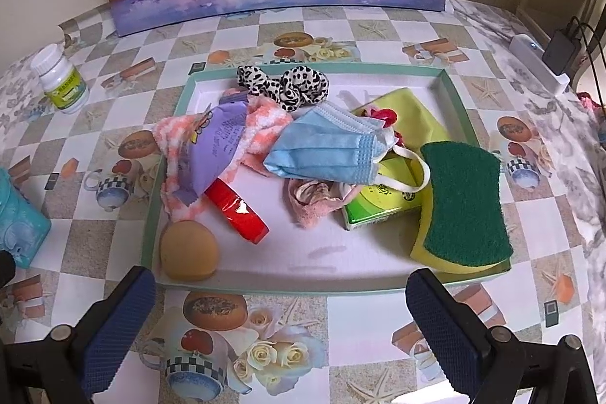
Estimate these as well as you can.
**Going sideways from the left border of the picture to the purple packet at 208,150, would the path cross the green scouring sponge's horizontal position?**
No

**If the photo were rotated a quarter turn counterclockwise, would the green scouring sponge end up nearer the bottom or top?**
Top

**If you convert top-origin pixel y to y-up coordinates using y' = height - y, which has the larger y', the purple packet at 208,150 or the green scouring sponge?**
The purple packet

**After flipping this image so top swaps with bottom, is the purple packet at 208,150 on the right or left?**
Left

